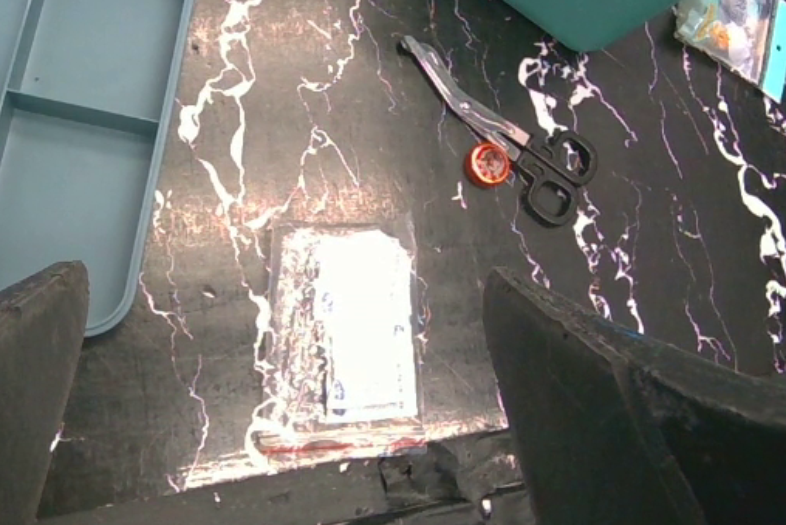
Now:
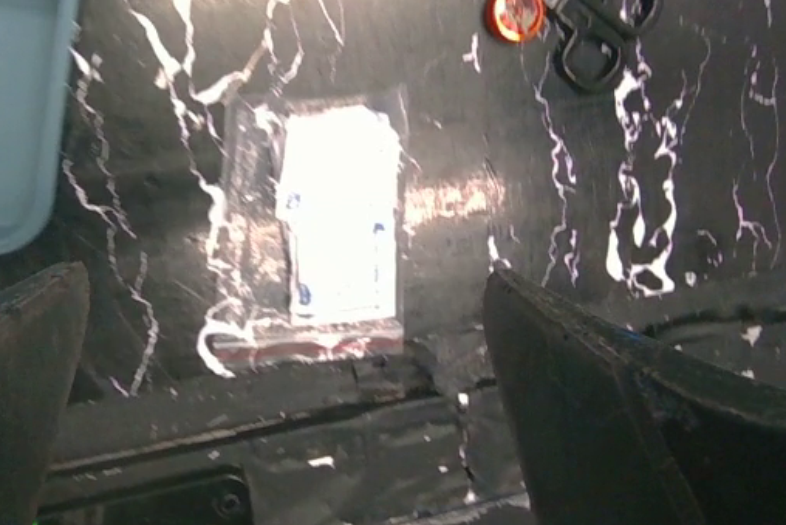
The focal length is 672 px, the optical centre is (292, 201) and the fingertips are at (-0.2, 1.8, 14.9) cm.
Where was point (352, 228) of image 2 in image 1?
[377, 328]
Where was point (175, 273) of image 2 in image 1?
[226, 373]
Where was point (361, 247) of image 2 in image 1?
[385, 345]
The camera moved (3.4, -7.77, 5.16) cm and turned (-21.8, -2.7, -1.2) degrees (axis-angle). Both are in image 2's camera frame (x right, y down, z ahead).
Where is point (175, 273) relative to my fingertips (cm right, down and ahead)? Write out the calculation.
Match in image 1: (226, 373)
Lens distortion: small
Corrected for the turn = (226, 373) rotated by (21.8, 2.7, 1.2) degrees = (259, 112)
Disparity in y = 112 - 273 = -161 px
Pixels from centre = 112 - 201 = -89 px
Depth = (focal length * move down - pixels from centre * move ahead) / disparity = (672 * (-7.77) - (-89) * 5.16) / (-161) = (-5221.44 - (-459.24)) / (-161) = -4762.2 / (-161) = 29.6 cm
Right of the camera = (x - centre x) * depth / focal length = (175 - 292) * 29.6 / 672 = -5.2 cm
Down from the camera = (y - centre y) * depth / focal length = (273 - 201) * 29.6 / 672 = 3.2 cm
Offset = (right, down, depth) - fingertips = (-5.2, 3.2, 29.6) - (-0.2, 1.8, 14.9) = (-5.0, 1.4, 14.7) cm
Between the fingers? no
